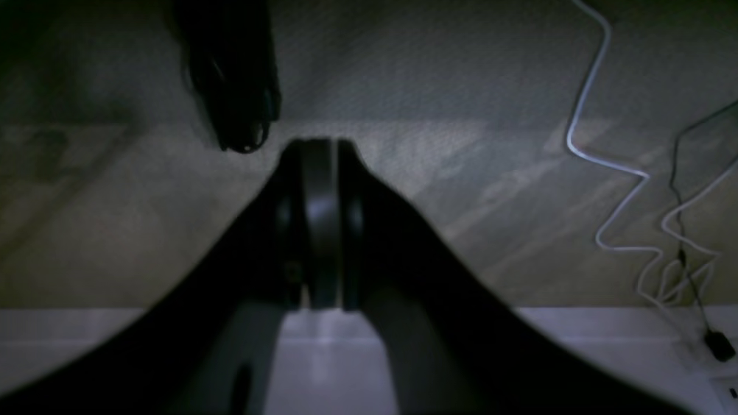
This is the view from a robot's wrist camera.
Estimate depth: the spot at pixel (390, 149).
Roughly 690mm from the viewpoint.

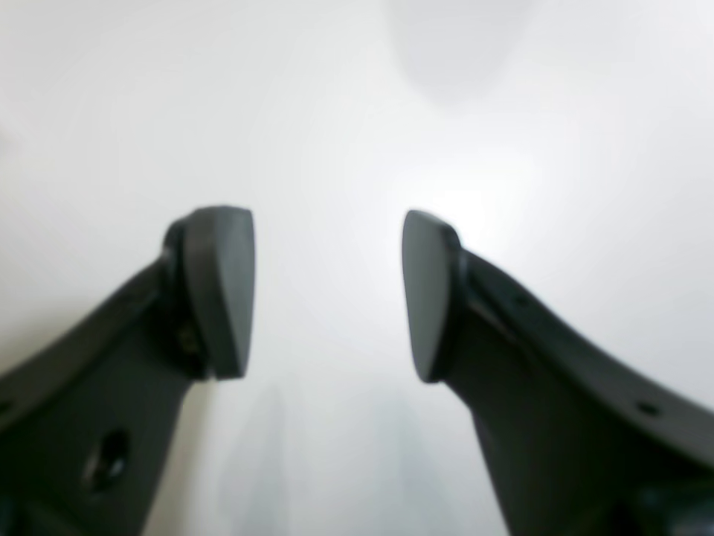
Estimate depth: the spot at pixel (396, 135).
Roughly 215mm from the viewpoint.

